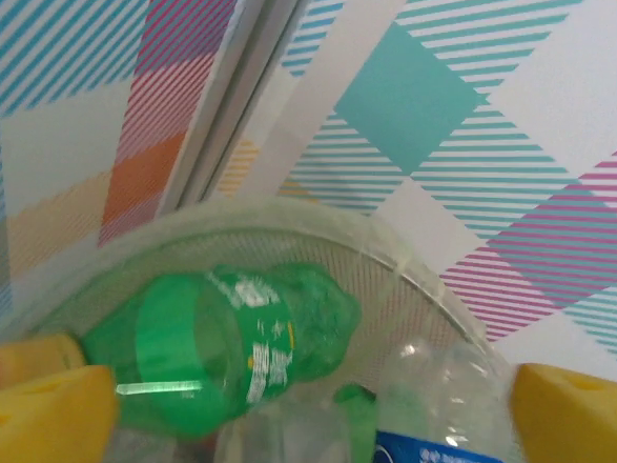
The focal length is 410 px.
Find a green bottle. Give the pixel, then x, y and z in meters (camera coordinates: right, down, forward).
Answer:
(240, 347), at (-0.024, 0.041, 0.146)

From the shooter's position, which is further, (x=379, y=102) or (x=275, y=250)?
(x=379, y=102)

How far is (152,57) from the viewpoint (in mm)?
267

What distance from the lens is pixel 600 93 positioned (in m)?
0.264

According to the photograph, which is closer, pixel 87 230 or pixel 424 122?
pixel 424 122

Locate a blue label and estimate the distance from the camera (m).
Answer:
[439,457], 0.169 m

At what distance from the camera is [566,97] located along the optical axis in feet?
0.898

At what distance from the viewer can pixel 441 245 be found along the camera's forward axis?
0.377 meters

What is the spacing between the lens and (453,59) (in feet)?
0.965

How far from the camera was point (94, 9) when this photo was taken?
0.203 m

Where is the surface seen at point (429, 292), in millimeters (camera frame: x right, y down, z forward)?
(69, 34, 234)

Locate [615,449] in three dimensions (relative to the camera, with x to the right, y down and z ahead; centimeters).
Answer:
(4.7, 3.4, 6.3)

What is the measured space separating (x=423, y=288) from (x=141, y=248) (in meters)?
0.152

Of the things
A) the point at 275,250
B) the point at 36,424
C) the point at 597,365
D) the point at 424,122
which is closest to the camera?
the point at 36,424

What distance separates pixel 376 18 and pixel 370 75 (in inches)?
1.62

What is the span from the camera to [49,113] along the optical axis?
228 mm

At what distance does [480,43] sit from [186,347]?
0.272m

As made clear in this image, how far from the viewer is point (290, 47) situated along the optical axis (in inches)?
13.66

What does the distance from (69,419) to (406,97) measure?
30.9 centimetres
